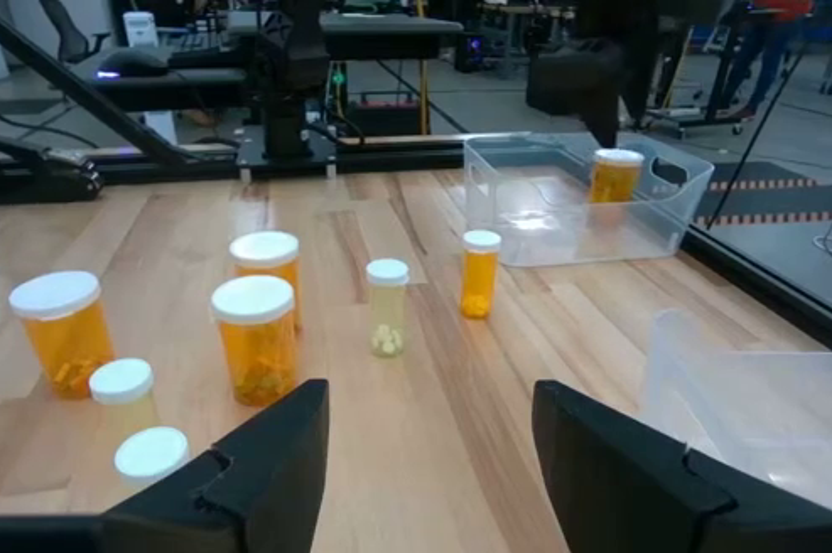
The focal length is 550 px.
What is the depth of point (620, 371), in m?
0.362
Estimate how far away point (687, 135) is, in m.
4.191
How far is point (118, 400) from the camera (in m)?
0.246
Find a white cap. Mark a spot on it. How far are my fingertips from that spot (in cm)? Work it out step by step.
Where the fingertips would meet: at (440, 399), depth ~ 10.9 cm
White cap: at (252, 300), depth ~ 30.4 cm
Forward = object depth - fingertip depth = 30.4 - 10.9 = 19.5 cm
Right of the fingertips ~ -8.6 cm
Down from the fingertips ~ -2.1 cm
Total distance = sqrt(forward**2 + right**2 + down**2) = sqrt(19.5**2 + (-8.6)**2 + (-2.1)**2) = 21.4 cm
